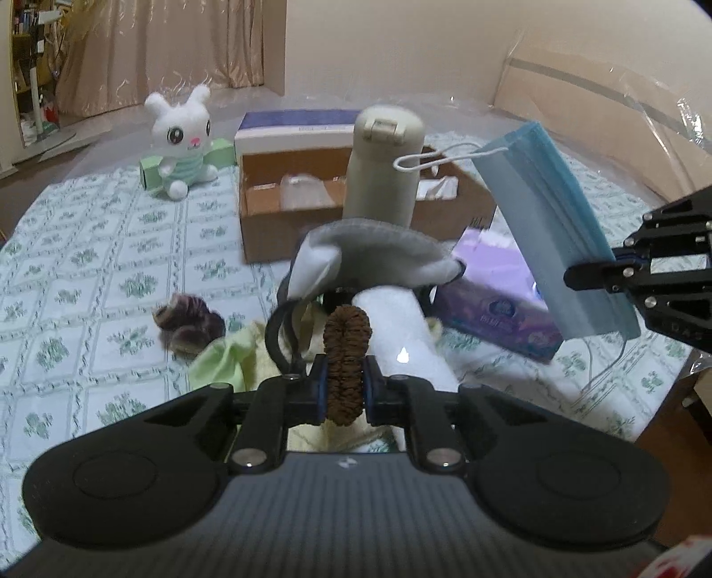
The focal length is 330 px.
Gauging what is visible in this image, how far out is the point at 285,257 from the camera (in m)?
0.380

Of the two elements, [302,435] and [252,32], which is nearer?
[302,435]

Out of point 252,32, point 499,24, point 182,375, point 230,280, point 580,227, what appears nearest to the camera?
point 580,227

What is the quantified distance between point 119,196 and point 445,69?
1.618 metres

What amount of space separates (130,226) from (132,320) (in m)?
0.214

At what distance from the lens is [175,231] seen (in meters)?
0.417

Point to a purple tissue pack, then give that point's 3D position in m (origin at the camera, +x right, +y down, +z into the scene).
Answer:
(499, 307), at (0.136, 0.023, 0.274)

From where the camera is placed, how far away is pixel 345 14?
43.37 inches

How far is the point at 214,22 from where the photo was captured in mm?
1411

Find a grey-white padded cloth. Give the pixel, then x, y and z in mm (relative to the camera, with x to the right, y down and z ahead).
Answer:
(378, 254), at (24, -20, 246)

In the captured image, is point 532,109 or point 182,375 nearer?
point 182,375

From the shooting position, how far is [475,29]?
1.291 m

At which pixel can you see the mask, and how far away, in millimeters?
[548,214], 165 millimeters

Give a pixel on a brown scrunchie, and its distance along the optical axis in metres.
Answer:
[347, 334], 0.134 metres

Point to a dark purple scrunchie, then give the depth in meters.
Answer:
[187,323], 0.260 meters

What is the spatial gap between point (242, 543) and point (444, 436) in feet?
0.155

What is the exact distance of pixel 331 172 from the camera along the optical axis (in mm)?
547

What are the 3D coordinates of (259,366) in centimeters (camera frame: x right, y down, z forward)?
(-6.9, 6.7, 25.2)

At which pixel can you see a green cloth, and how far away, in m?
(218, 365), 0.189 m

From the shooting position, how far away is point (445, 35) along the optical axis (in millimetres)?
1289

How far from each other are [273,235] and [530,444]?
0.334 metres

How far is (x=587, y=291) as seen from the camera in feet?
0.598

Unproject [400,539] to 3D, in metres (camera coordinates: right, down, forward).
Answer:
(0.008, 0.038, 0.038)
